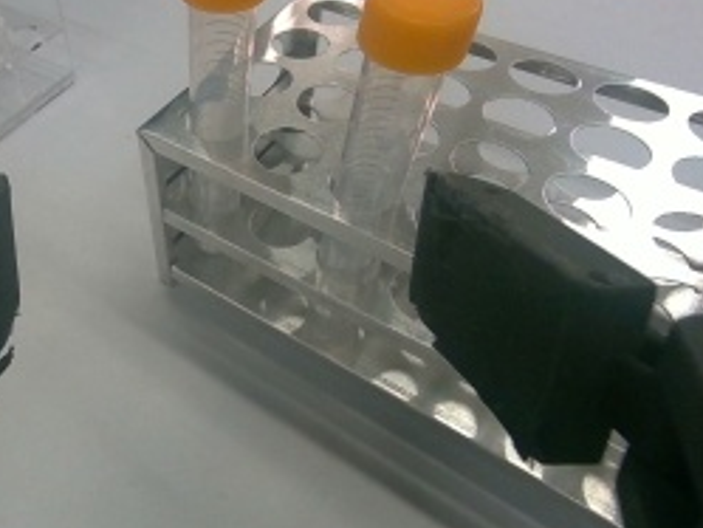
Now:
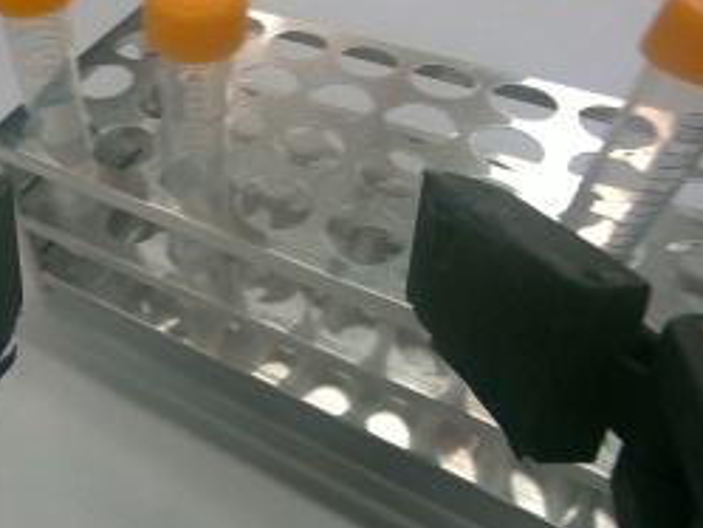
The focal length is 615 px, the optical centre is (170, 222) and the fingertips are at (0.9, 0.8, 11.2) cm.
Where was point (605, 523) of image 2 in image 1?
out of view
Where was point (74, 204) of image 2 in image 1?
[219, 201]
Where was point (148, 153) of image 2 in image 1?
[310, 157]
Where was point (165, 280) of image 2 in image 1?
[303, 283]
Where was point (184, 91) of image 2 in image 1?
[371, 99]
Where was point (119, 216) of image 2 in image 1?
[276, 217]
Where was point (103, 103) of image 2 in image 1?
[262, 101]
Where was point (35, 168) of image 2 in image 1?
[189, 162]
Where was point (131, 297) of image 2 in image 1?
[257, 296]
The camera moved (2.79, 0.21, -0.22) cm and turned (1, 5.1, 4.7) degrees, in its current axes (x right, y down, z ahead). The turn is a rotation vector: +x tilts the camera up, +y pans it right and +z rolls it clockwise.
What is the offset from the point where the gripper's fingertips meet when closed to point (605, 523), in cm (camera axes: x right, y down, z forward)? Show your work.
Same point in image 1: out of view, so can't triangulate
Depth: about 14.2 cm
Right of the camera: about 10.2 cm
Down from the camera: about 7.1 cm
From the fingertips = (right, down, depth) - fingertips = (10.2, 7.1, 14.2) - (0.9, 0.8, 11.2) = (9.3, 6.3, 3.0) cm
Between the fingers? no
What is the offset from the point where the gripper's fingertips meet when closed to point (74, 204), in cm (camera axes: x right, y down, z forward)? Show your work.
Same point in image 1: (219, 201)
Lens distortion: small
With the camera's turn undone = (219, 201) rotated by (-1, -5.1, -4.7) degrees = (163, 210)
Parallax in x = 163 - 74 = 89 px
Pixels from centre = 163 - 170 = -7 px
Depth = (focal length * move right - pixels from centre * move ahead) / parallax = (615 * 2.79 - (-7) * (-0.22)) / 89 = (1715.85 - 1.54) / 89 = 1714.31 / 89 = 19.3 cm
Right of the camera = (x - centre x) * depth / focal length = (74 - 170) * 19.3 / 615 = -3.0 cm
Down from the camera = (y - centre y) * depth / focal length = (204 - 222) * 19.3 / 615 = -0.6 cm
From the fingertips = (right, down, depth) - fingertips = (-3.0, -0.6, 19.3) - (0.9, 0.8, 11.2) = (-3.9, -1.4, 8.1) cm
Between the fingers? no
